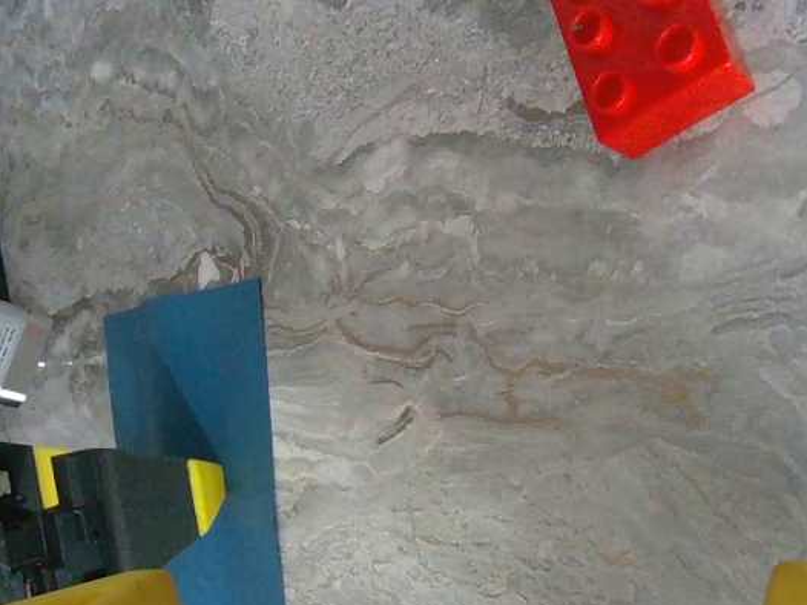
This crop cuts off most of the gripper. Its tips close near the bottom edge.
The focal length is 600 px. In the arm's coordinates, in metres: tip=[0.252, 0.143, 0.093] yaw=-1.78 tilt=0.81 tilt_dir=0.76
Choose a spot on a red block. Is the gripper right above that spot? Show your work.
Red block: at (657, 62)
Where the gripper would land: (675, 499)
Gap right in the picture: about 0.009 m, ignoring height (the point only appears left of the landing spot because of the viewpoint)
Gap up in the picture: about 0.099 m
Picture right, in the arm's axes = (cos(yaw), sin(yaw)) = (cos(-1.78), sin(-1.78)) = (-0.208, -0.978)
Picture up, in the arm's axes = (-sin(yaw), cos(yaw)) = (0.978, -0.208)
Move = gap right * picture right + gap up * picture up = 0.009 * (-0.208, -0.978) + 0.099 * (0.978, -0.208) = (0.095, -0.029) m
New position = tip + move = (0.252, 0.143) + (0.095, -0.029) = (0.347, 0.114) m
Distance to move = sqrt(0.095^2 + (-0.029)^2) = 0.099 m
Lined up (within 0.02 m)? 0.099 >= 0.02, so no
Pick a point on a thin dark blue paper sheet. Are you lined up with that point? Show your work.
Thin dark blue paper sheet: at (186, 353)
Where the gripper would land: (675, 499)
Gap right in the picture: about -0.256 m
Gap up in the picture: about 0.043 m
Picture right, in the arm's axes = (cos(yaw), sin(yaw)) = (cos(-1.78), sin(-1.78)) = (-0.208, -0.978)
Picture up, in the arm's axes = (-sin(yaw), cos(yaw)) = (0.978, -0.208)
Move = gap right * picture right + gap up * picture up = -0.256 * (-0.208, -0.978) + 0.043 * (0.978, -0.208) = (0.095, 0.241) m
New position = tip + move = (0.252, 0.143) + (0.095, 0.241) = (0.347, 0.384) m
Distance to move = sqrt(0.095^2 + 0.241^2) = 0.259 m
Lined up (within 0.02 m)? 0.259 >= 0.02, so no
